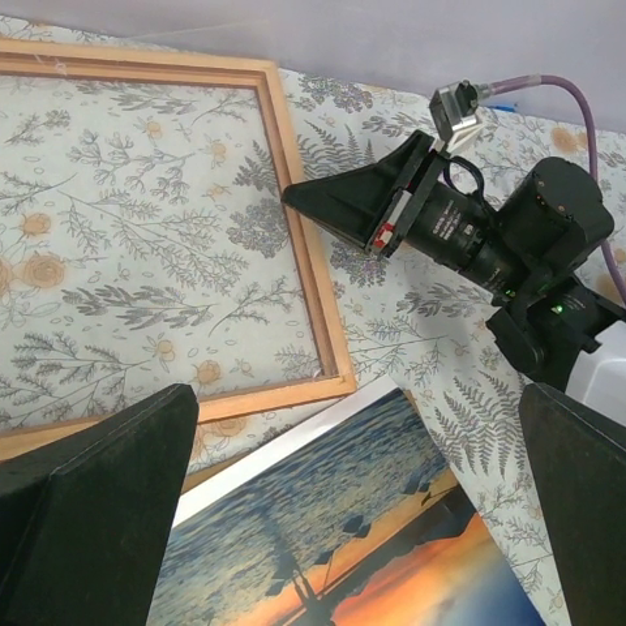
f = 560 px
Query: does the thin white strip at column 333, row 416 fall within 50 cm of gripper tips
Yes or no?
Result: yes
